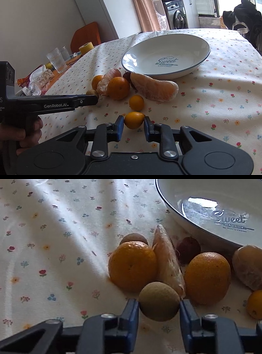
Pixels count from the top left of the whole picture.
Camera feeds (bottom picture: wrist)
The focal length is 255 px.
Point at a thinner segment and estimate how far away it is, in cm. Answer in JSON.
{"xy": [169, 259], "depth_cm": 19.2}
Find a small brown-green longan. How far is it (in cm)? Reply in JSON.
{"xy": [158, 301], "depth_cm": 13.5}
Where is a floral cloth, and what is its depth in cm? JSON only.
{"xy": [9, 221], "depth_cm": 24.1}
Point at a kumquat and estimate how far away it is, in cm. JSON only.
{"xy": [260, 304], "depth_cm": 19.7}
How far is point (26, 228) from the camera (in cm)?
23.6
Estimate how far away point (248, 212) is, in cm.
33.8
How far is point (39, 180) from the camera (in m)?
0.31
